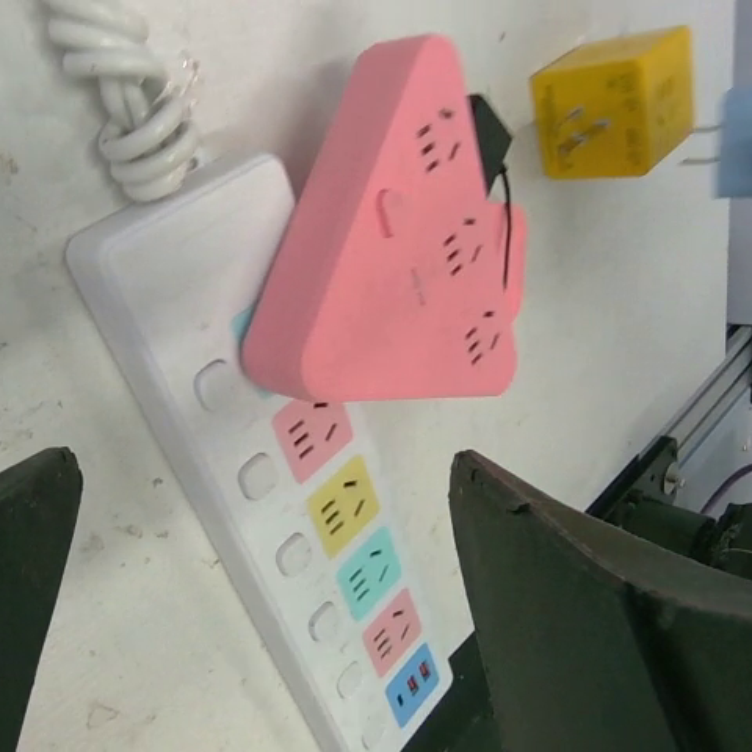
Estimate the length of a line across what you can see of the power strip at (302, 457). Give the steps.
Real span: about 7.8 cm
Edge pixels: (196, 511), (364, 427)
Apparent span = sqrt((364 - 196)^2 + (511 - 427)^2) = 188 px
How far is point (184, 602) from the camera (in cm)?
28.1
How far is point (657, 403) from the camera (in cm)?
56.0
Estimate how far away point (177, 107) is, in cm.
20.4
